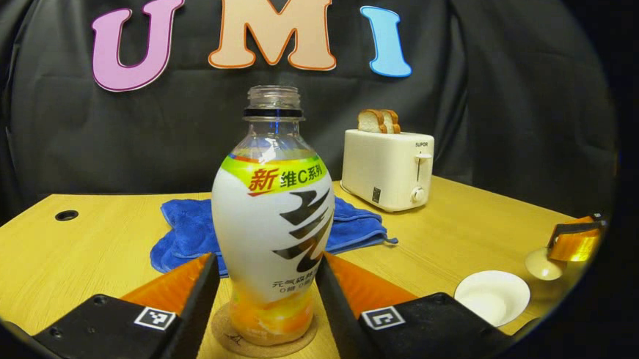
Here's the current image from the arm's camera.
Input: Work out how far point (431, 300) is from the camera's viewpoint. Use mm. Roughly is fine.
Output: Approximately 82 mm
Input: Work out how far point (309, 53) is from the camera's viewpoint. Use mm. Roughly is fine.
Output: Approximately 557 mm
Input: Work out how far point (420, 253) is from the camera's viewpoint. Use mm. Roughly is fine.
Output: Approximately 299 mm
